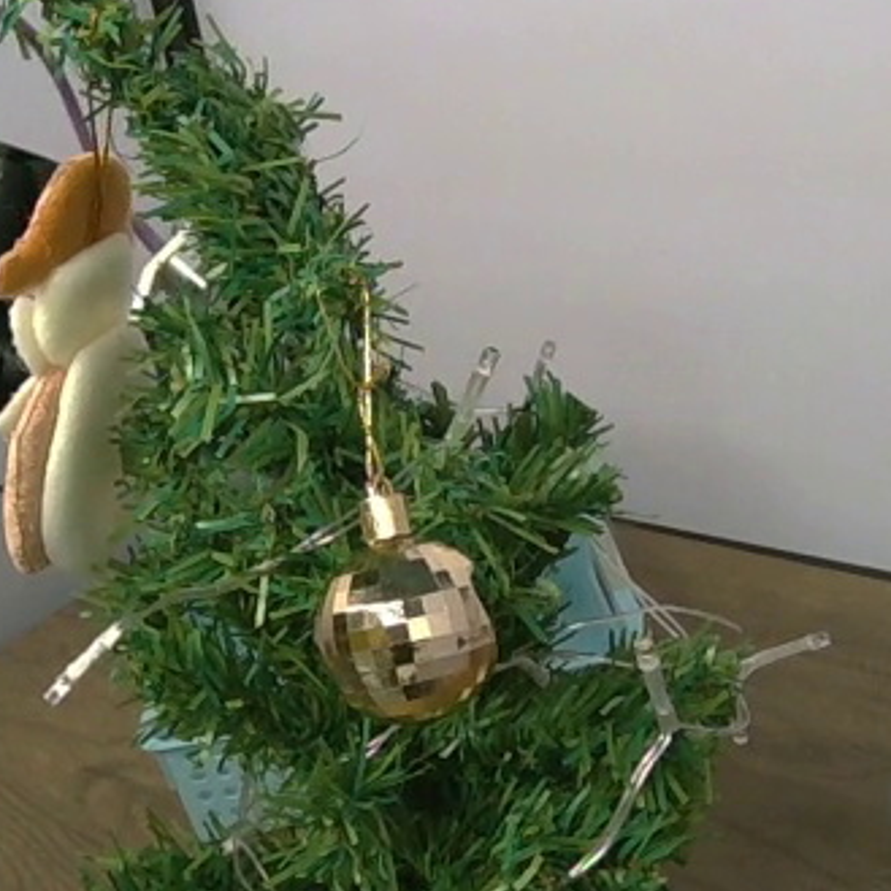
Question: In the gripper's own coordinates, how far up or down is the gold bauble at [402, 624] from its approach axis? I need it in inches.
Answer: 2.2 in down

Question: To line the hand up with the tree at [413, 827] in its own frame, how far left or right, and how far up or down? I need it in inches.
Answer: 0.1 in right, 5.2 in down

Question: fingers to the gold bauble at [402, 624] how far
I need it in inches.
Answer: 4.4 in

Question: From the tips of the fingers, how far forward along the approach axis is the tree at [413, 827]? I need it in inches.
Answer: 4.5 in

